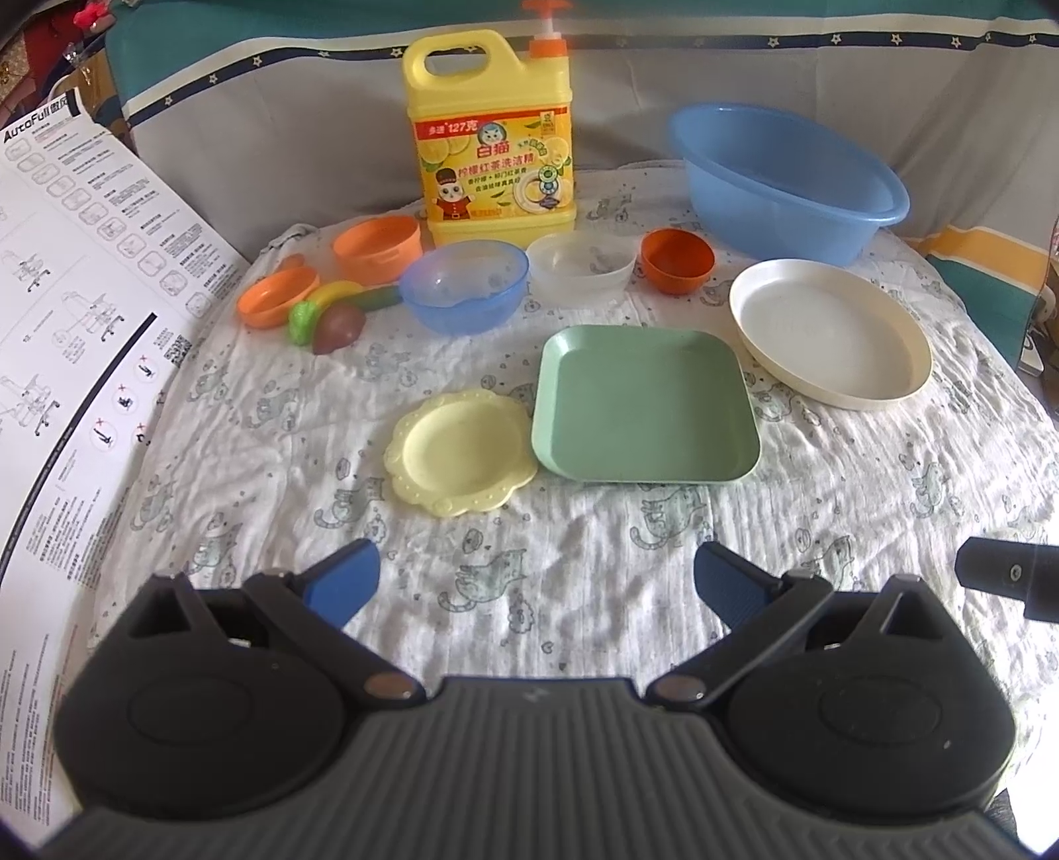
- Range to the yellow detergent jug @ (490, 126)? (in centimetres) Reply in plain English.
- It's 37.7 cm away.
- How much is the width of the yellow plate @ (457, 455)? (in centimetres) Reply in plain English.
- Something like 9.2 cm.
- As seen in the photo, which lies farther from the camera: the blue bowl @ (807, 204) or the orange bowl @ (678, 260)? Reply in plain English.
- It would be the orange bowl.
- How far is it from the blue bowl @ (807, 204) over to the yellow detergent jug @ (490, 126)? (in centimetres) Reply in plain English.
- Approximately 28.2 cm.
